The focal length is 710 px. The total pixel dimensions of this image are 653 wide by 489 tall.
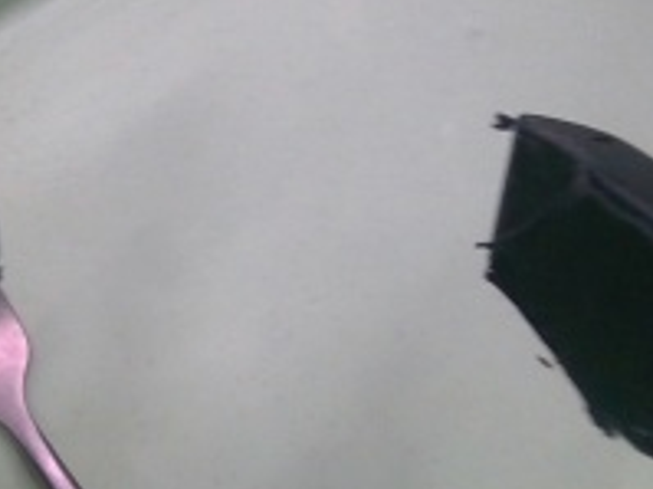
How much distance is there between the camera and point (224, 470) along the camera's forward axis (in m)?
0.150

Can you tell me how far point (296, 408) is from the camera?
0.162m

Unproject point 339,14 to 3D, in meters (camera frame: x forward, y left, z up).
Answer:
(0.208, -0.003, 0.067)

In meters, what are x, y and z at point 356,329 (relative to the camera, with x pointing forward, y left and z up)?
(0.175, -0.006, -0.020)

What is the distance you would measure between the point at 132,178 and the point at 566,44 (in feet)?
0.499

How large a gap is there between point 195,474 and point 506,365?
0.278ft

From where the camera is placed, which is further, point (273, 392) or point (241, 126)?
point (241, 126)

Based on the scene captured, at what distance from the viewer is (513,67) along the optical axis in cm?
22.9

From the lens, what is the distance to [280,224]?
6.95 inches

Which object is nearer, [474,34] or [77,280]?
[77,280]

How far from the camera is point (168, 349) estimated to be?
6.07 inches

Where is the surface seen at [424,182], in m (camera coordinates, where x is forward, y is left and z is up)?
(0.199, -0.025, 0.017)

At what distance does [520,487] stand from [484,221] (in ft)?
0.222

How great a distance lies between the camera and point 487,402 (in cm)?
18.4

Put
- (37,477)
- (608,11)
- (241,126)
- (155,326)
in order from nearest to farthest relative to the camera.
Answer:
(37,477) < (155,326) < (241,126) < (608,11)

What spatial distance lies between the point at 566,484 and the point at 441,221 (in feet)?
0.229

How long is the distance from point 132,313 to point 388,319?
6.3 centimetres

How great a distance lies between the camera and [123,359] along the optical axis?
14.9 centimetres

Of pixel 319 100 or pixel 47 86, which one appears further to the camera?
pixel 319 100

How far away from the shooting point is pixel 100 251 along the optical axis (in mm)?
155

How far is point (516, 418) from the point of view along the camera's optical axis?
186 millimetres

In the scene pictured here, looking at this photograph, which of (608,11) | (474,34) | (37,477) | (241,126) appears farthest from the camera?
(608,11)

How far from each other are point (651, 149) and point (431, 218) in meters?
0.087
